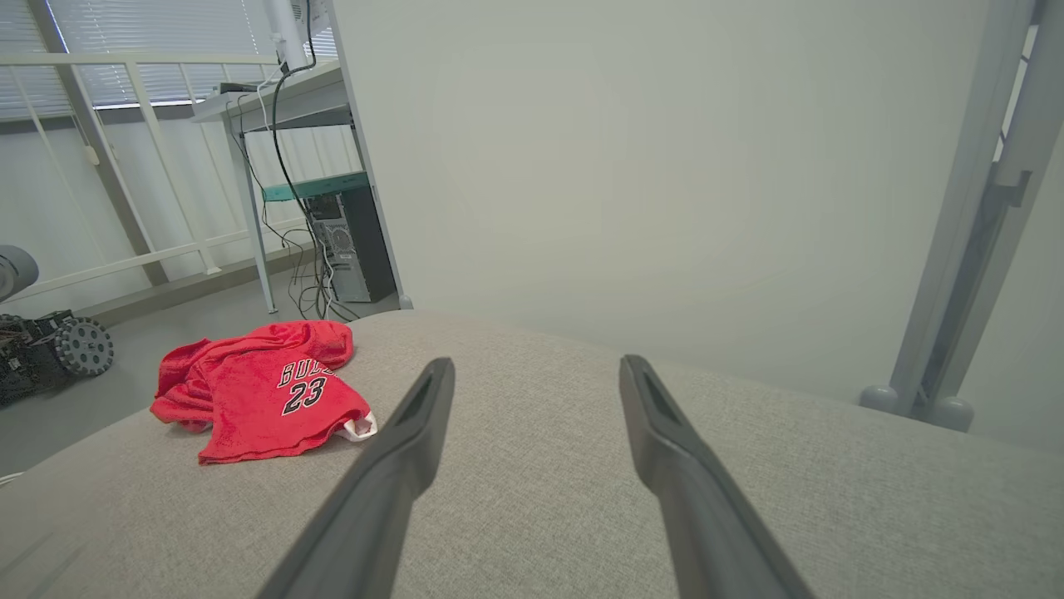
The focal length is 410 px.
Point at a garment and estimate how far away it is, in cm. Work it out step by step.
Pixel: (262, 391)
Endpoints: (157, 418), (338, 377)
Apparent span = √((338 − 157)² + (418 − 377)²) = 186 px
True span ≈ 15.1 cm
Depth = focal length × true span / apparent span = 410 × 15.1 / 186 = 33.3 cm
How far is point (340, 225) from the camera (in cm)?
140.5
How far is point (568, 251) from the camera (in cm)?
71.5
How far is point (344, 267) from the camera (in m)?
1.568
